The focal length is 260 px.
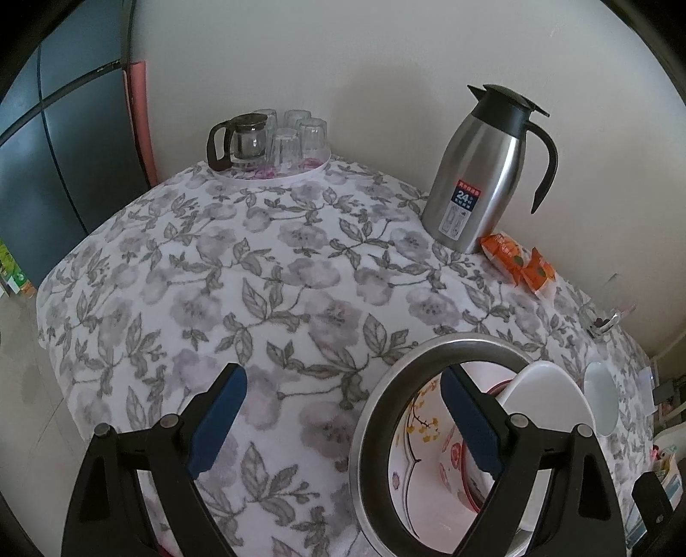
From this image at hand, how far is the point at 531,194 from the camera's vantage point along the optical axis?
399 millimetres

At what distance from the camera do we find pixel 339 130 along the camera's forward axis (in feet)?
1.751

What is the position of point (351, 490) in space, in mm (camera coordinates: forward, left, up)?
(144, -6, -134)

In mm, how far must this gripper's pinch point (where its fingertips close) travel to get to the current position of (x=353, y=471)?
91

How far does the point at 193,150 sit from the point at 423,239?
99.3 cm

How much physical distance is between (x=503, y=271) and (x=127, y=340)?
55.5 cm

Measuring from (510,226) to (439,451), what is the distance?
482 mm

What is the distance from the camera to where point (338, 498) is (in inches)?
7.25

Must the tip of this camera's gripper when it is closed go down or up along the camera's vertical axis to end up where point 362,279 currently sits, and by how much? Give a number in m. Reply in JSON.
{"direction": "up", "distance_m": 0.055}

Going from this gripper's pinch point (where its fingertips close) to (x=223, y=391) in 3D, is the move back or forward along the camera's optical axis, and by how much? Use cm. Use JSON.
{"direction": "back", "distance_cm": 4.1}

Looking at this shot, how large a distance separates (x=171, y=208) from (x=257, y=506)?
478 mm

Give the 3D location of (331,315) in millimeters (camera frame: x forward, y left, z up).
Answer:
(299, 12, -23)

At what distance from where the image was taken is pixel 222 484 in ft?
0.576

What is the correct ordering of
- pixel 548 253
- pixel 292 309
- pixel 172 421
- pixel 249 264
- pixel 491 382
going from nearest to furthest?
pixel 172 421
pixel 491 382
pixel 292 309
pixel 249 264
pixel 548 253

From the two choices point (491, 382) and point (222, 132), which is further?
point (222, 132)

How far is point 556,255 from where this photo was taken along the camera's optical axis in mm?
432

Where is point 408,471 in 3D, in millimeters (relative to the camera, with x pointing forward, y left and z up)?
(173, -54, -143)

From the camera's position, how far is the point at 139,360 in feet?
0.753

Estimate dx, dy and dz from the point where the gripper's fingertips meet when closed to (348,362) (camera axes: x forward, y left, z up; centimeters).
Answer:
(13.8, -0.7, -3.6)

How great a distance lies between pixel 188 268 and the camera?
12.41 inches

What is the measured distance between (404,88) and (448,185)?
260 millimetres

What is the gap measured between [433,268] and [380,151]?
329mm

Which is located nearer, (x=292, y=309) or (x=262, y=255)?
(x=292, y=309)

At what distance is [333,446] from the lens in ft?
0.705

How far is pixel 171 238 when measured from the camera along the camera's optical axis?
1.126 ft

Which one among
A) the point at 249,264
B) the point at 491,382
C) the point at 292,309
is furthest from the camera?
the point at 249,264

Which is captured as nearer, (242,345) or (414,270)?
(242,345)
